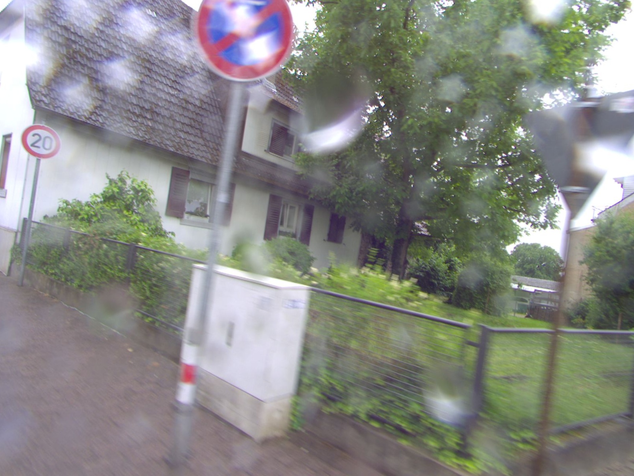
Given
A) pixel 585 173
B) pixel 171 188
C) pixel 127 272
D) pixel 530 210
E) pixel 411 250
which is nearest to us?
pixel 585 173

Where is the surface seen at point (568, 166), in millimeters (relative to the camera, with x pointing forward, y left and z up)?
(2445, -1596, 435)

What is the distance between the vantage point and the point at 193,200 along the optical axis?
11408 mm

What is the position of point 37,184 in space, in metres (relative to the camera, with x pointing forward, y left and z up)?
(7.62, 5.28, 0.96)

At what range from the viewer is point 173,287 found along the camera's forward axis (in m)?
4.65

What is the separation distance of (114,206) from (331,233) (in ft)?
28.6

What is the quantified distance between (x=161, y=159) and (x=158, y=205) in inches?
45.2

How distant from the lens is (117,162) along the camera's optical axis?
9.55 metres

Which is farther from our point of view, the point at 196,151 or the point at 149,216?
the point at 196,151

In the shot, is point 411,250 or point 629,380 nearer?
point 629,380

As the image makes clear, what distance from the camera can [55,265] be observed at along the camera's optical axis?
6924 millimetres

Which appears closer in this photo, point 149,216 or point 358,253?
point 149,216

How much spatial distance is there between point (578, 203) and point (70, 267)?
6843mm

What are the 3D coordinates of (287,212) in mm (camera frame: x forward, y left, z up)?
(14117, 1038, 891)

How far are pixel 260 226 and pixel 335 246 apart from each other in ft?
13.3

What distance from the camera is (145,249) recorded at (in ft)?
18.1

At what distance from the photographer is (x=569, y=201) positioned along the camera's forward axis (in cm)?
237

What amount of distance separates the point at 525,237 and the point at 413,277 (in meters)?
5.17

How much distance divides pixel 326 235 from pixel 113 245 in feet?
34.2

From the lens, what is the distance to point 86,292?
6.04 metres

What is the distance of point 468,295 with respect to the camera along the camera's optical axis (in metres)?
16.7

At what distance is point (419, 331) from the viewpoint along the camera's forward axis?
27.6ft

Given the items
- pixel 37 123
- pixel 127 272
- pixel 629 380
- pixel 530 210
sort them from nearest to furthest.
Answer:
1. pixel 127 272
2. pixel 629 380
3. pixel 37 123
4. pixel 530 210
